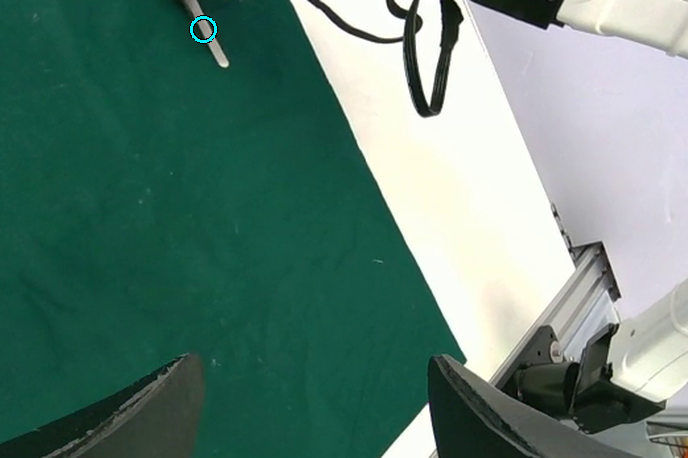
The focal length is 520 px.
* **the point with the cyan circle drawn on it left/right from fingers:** Left by 9.8 centimeters
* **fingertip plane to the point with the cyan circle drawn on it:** 32.2 centimeters
